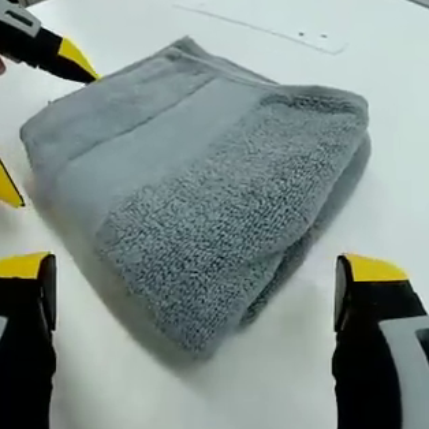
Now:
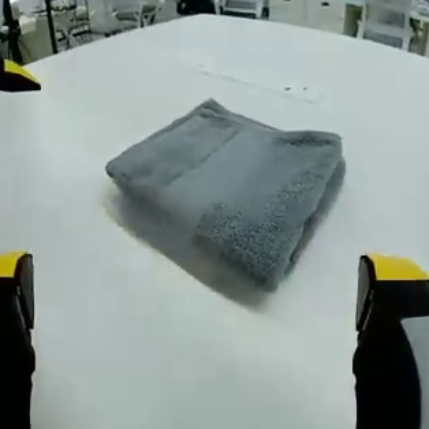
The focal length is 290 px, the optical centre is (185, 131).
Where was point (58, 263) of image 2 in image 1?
out of view
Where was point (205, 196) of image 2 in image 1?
[126, 180]
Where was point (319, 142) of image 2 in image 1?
[331, 107]
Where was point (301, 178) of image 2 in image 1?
[292, 165]
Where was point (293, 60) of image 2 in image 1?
[312, 6]
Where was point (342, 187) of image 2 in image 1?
[363, 178]
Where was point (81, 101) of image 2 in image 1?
hidden
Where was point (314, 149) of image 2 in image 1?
[324, 116]
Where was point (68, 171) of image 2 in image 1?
[8, 128]
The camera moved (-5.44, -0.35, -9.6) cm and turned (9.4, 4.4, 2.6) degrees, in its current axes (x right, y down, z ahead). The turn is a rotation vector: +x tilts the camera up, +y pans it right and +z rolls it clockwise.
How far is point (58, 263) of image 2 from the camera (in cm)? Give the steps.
Same point in image 1: out of view, so can't triangulate
Depth ≈ 21.8 cm
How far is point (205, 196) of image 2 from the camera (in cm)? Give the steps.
Same point in image 1: (126, 180)
Lens distortion: small
Without the rotation = (126, 180) rotated by (-9.4, -4.4, -2.6) degrees = (103, 236)
Shift in x = 103 − 205 = -102 px
Pixels from centre = 103 − 185 = -82 px
Depth = (focal length × move right − pixels from centre × move ahead) / shift = (290 × (-5.44) − (-82) × (-9.6)) / (-102) = (-1577.6 − 787.2) / (-102) = -2364.8 / (-102) = 23.2 cm
